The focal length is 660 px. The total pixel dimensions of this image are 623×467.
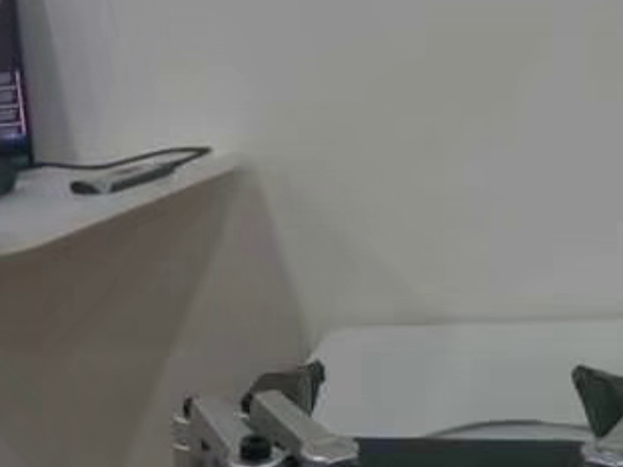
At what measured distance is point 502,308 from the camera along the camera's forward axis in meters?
0.686

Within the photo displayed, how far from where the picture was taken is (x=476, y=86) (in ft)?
2.116

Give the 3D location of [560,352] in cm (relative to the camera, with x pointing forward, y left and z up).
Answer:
(59.3, -23.4, -11.3)

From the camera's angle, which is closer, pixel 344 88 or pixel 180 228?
pixel 344 88

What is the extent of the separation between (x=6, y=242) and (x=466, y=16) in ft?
1.456

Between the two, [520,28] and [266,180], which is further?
[266,180]

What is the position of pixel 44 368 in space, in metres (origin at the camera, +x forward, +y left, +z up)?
(0.896, 0.327, -0.168)

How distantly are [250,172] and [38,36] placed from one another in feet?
0.931

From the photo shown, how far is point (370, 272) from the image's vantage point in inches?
28.69

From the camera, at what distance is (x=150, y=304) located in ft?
2.711

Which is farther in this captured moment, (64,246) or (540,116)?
(64,246)

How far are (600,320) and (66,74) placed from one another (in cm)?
64.4

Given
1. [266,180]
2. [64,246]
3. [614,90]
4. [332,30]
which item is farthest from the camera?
[64,246]

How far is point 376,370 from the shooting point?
627mm

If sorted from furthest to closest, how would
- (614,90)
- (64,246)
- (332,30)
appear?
(64,246) → (332,30) → (614,90)

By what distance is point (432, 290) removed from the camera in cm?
70.9

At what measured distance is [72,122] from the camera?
0.801 meters

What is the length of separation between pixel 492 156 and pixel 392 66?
138mm

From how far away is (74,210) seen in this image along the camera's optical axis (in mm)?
506

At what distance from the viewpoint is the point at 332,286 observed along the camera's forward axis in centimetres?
74.7

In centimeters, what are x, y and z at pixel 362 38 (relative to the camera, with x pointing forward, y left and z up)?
(67.1, -5.4, 20.0)

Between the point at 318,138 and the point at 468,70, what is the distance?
6.88 inches

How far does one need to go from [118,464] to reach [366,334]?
401 mm
